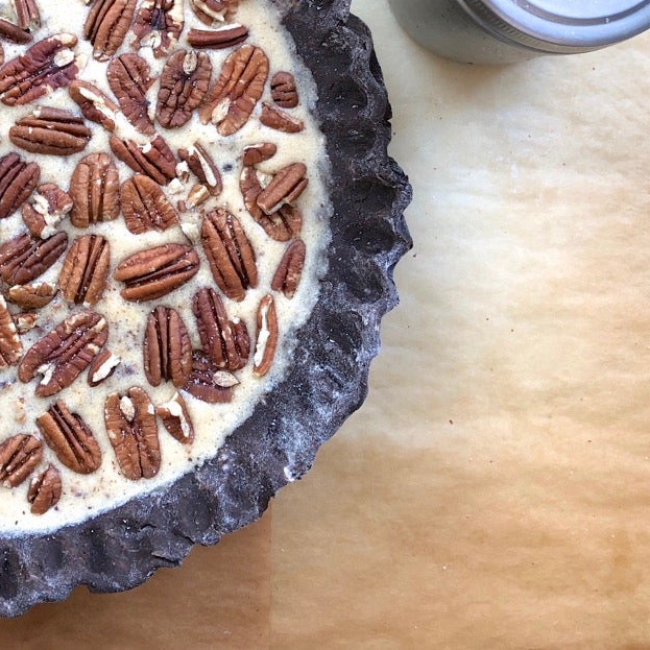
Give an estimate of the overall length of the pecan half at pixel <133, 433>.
~1.1 in

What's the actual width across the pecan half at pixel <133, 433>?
~0.6 in

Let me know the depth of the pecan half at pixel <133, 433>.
~15.5 in

